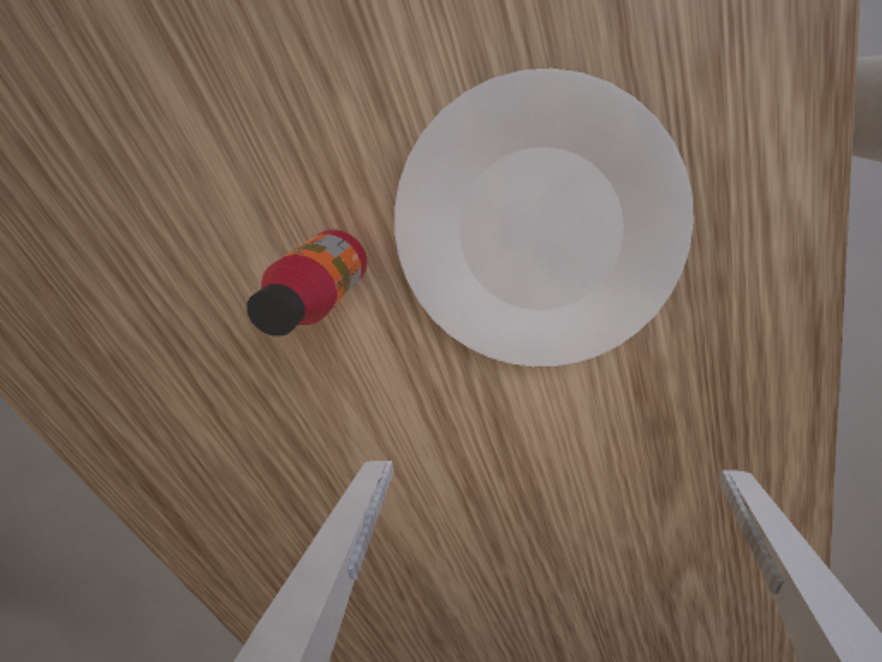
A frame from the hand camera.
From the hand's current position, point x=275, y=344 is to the left.
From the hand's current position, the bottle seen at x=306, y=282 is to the left.
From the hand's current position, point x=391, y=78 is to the left.
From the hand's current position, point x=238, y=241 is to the left.
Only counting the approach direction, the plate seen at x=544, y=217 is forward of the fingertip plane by 251 mm.
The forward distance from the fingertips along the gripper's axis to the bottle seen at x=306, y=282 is 175 mm.
